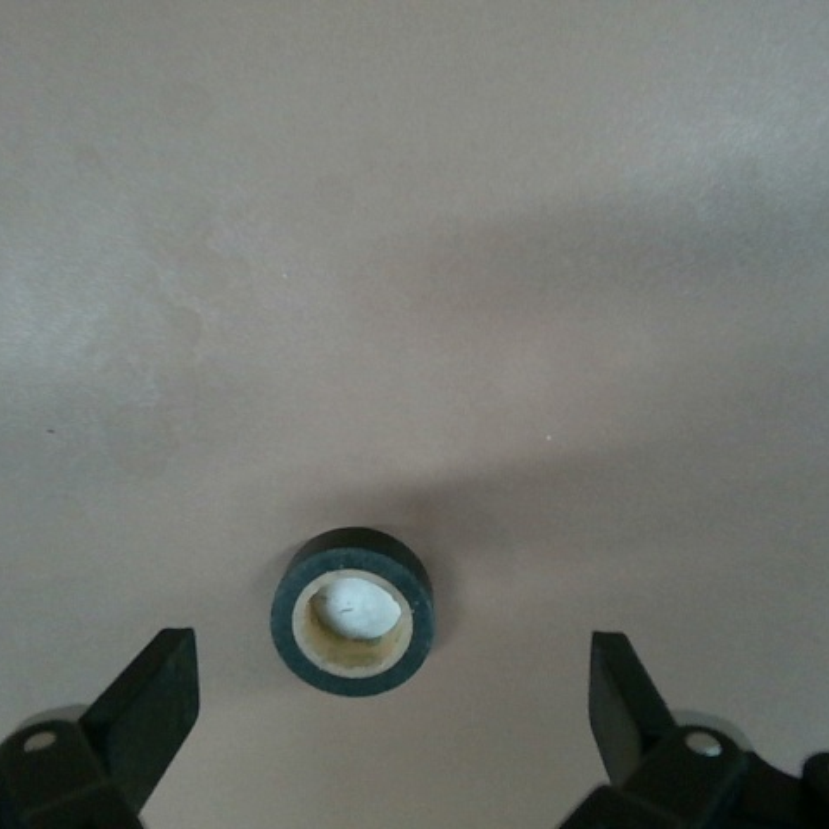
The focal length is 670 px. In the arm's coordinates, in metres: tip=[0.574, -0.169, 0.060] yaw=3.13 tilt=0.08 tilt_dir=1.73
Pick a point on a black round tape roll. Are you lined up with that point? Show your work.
Black round tape roll: at (351, 622)
Where the gripper would land: (400, 592)
Gap right in the image ≈ -0.019 m
Gap up in the image ≈ -0.019 m
Image right, in the arm's axes = (cos(yaw), sin(yaw)) = (cos(3.13), sin(3.13)) = (-1.000, 0.012)
Image up, in the arm's axes = (-sin(yaw), cos(yaw)) = (-0.012, -1.000)
Move = gap right × image right + gap up × image up = -0.019 × (-1.000, 0.012) + (-0.019) × (-0.012, -1.000) = (0.019, 0.019) m
New position = tip + move = (0.574, -0.169) + (0.019, 0.019) = (0.593, -0.150) m
Distance to move = √(0.019² + 0.019²) = 0.027 m
Lined up (within 0.02 m)? 0.027 ≥ 0.02, so no
